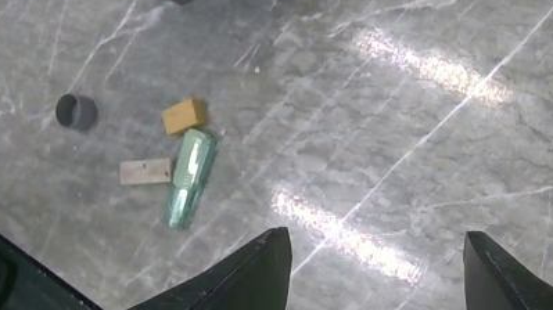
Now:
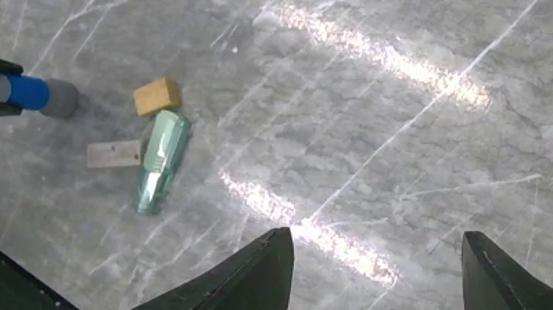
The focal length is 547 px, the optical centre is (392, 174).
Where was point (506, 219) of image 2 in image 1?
[520, 229]
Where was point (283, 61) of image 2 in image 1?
[303, 80]
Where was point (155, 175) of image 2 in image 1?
[185, 191]
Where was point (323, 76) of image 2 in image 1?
[342, 94]
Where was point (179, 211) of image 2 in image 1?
[207, 224]
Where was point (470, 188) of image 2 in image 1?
[485, 200]
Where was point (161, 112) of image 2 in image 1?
[189, 131]
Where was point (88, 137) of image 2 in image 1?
[120, 156]
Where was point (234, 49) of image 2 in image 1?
[257, 69]
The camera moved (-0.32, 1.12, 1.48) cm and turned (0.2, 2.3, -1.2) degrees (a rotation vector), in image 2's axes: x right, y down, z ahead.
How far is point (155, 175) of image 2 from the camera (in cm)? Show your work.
Match in image 1: (185, 191)
Lens distortion: small
With the camera's turn undone = (185, 191) rotated by (-0.2, -2.3, 1.2) degrees = (159, 189)
Parallax in y = 189 - 175 = 14 px
Pixels from centre = 189 - 174 = 15 px
Depth = (focal length · move down - pixels from centre · move ahead) / parallax = (547 · 1.12 - 15 · 1.48) / 14 = (612.64 - 22.2) / 14 = 590.44 / 14 = 42.2 cm
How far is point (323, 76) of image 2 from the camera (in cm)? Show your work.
Match in image 1: (342, 94)
Lens distortion: small
With the camera's turn undone = (342, 94) rotated by (-0.2, -2.3, 1.2) degrees = (321, 94)
Parallax in y = 94 - 76 = 18 px
Pixels from centre = 94 - 174 = -80 px
Depth = (focal length · move down - pixels from centre · move ahead) / parallax = (547 · 1.12 - (-80) · 1.48) / 18 = (612.64 - (-118.4)) / 18 = 731.04 / 18 = 40.6 cm
